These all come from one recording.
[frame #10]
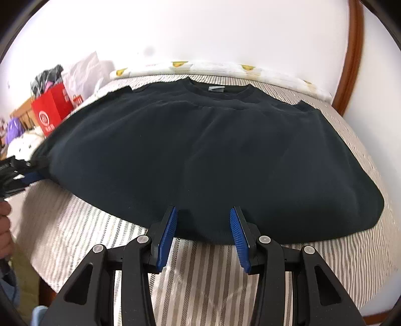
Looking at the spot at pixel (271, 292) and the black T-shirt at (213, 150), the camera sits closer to the spot at pixel (271, 292).
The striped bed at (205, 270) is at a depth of 12.3 centimetres.
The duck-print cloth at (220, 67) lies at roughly 43.5 centimetres from the camera.
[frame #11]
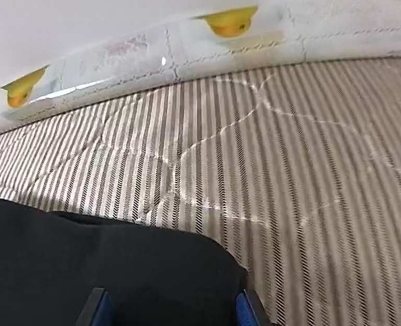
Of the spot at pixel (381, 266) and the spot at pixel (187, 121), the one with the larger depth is the spot at pixel (187, 121).
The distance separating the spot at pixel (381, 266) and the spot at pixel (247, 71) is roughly 21.9 centimetres.
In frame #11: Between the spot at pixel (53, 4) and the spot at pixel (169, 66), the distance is 14.8 centimetres.
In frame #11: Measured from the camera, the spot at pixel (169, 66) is 30.8 centimetres away.
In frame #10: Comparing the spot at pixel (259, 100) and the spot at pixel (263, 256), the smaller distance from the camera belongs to the spot at pixel (263, 256).
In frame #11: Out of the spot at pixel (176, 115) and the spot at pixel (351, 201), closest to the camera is the spot at pixel (351, 201).
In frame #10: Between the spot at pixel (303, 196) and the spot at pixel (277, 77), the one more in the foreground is the spot at pixel (303, 196).
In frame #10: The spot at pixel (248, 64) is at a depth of 44.3 centimetres.
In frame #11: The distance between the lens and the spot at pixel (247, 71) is 31.6 centimetres.
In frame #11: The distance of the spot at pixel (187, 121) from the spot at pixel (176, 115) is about 1.5 centimetres.
